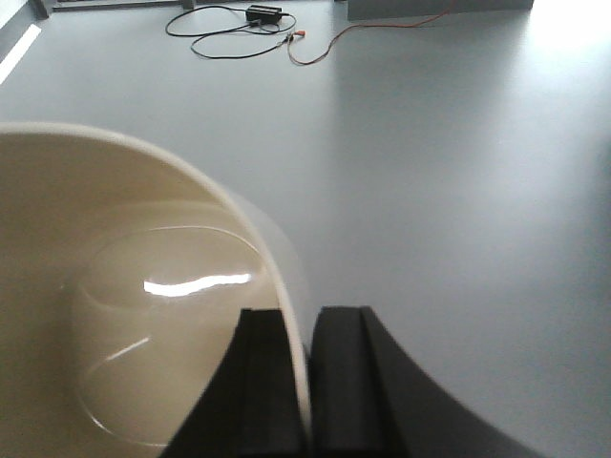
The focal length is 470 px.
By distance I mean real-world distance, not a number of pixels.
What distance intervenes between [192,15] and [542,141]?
6.153 feet

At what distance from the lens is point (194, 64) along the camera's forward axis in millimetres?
2186

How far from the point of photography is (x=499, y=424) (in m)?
0.929

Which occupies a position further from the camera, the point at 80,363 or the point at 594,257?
the point at 594,257

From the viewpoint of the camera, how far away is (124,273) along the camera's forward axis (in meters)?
0.186

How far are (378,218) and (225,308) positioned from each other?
1.275m

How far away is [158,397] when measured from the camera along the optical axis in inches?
7.12

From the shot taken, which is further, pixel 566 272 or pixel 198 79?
pixel 198 79

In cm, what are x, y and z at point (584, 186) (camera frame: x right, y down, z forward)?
(85.1, -7.7, 144.7)

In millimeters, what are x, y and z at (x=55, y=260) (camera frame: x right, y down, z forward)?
(-91, 18, 176)

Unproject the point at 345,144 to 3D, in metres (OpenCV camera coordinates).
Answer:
(0.146, -0.241, 1.691)

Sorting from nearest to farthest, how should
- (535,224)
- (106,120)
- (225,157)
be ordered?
(535,224), (225,157), (106,120)

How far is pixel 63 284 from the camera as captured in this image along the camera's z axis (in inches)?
7.10

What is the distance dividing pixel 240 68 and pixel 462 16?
1.087m

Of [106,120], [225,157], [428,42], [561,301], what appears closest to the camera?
[561,301]

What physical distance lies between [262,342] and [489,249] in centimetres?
132.2

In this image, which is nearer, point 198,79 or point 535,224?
point 535,224

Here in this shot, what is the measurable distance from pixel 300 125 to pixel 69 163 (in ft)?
5.492

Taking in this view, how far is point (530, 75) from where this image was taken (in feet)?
6.156

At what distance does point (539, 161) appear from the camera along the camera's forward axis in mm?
1536

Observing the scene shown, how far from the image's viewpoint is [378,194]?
1.504m

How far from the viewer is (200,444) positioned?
0.243ft

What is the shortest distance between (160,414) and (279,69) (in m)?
2.040
